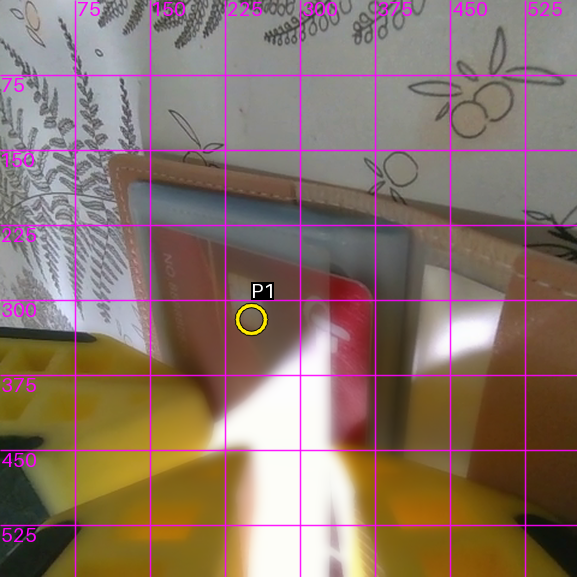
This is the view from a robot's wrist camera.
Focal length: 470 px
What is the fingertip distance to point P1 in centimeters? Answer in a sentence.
The gap between the jaw tips and point P1 is about 3.1 cm.
